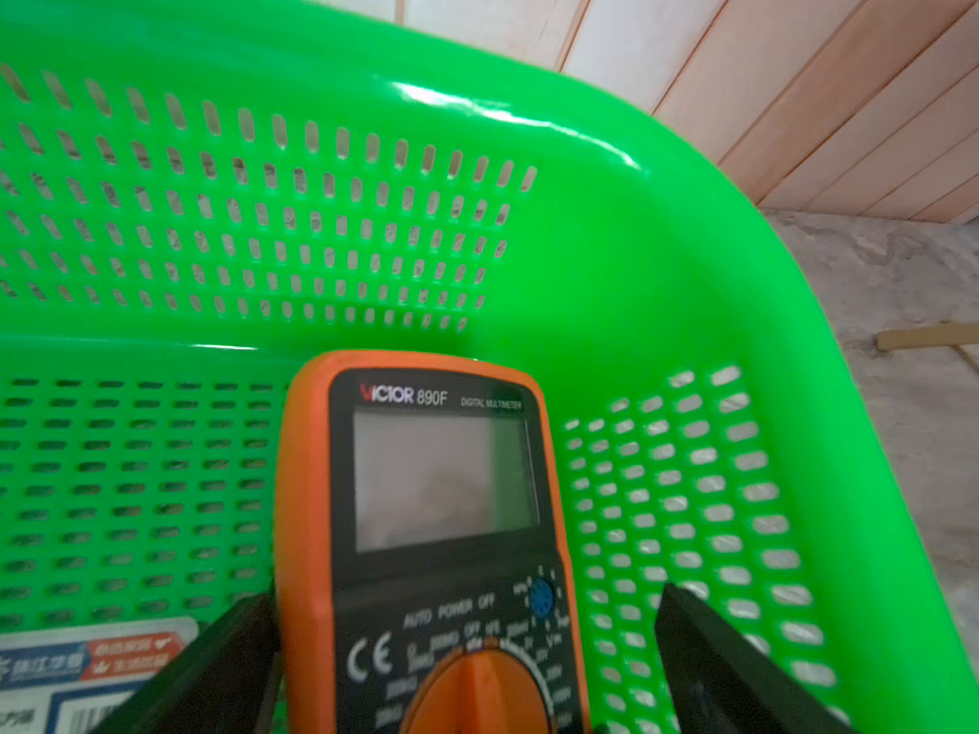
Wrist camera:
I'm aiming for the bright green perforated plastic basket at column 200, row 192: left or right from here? Looks like left.
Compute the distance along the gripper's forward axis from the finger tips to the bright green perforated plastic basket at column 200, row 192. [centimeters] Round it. About 5 cm, forward only.
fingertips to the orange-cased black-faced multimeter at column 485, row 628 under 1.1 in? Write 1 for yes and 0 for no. 1
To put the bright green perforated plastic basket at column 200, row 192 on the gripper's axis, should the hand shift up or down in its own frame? Shift up.
